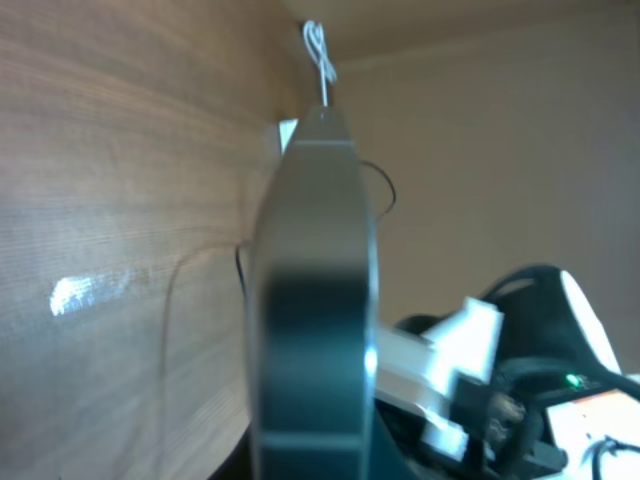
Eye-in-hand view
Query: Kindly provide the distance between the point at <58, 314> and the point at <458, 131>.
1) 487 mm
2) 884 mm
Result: 2) 884 mm
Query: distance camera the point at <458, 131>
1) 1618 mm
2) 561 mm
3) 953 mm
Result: 3) 953 mm
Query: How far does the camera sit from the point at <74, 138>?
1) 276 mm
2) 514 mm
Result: 1) 276 mm
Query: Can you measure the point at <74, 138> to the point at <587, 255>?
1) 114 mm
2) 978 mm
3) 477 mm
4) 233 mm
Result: 2) 978 mm
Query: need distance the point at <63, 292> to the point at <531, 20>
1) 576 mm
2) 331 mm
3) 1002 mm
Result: 3) 1002 mm
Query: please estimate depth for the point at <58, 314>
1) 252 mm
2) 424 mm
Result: 1) 252 mm
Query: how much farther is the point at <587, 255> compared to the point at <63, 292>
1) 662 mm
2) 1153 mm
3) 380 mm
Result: 1) 662 mm
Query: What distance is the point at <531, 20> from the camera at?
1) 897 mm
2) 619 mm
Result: 1) 897 mm
